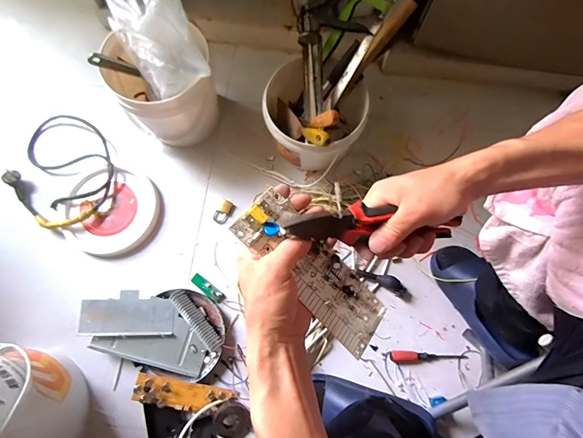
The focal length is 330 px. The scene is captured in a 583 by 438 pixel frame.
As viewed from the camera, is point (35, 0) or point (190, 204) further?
point (35, 0)

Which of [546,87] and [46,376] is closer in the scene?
[46,376]

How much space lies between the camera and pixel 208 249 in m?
0.792

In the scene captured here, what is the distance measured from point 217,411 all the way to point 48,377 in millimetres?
323

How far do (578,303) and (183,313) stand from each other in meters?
0.665

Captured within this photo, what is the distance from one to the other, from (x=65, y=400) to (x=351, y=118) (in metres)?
0.887

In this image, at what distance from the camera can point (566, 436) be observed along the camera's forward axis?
0.257 meters

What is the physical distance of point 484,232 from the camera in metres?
0.530

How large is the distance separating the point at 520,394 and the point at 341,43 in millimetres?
888

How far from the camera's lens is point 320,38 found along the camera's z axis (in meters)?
0.715

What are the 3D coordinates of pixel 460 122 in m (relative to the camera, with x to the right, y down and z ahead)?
(0.457, -0.260, 0.906)

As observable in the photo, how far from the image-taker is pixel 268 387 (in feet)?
0.949

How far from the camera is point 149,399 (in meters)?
0.663

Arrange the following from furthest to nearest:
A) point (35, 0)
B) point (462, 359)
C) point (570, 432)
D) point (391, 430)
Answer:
1. point (35, 0)
2. point (462, 359)
3. point (391, 430)
4. point (570, 432)

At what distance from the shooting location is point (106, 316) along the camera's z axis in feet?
2.332

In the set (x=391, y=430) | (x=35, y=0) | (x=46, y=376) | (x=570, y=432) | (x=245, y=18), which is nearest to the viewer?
(x=570, y=432)

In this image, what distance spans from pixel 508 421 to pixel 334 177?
561 mm

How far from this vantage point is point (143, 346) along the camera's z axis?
0.704m

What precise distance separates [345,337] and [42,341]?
705mm

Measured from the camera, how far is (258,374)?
295mm

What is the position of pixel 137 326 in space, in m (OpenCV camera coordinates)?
(-0.331, 0.231, 0.712)

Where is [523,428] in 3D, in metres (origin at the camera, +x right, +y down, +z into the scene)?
(0.251, 0.226, 0.358)

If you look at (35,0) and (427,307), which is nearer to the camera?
(427,307)
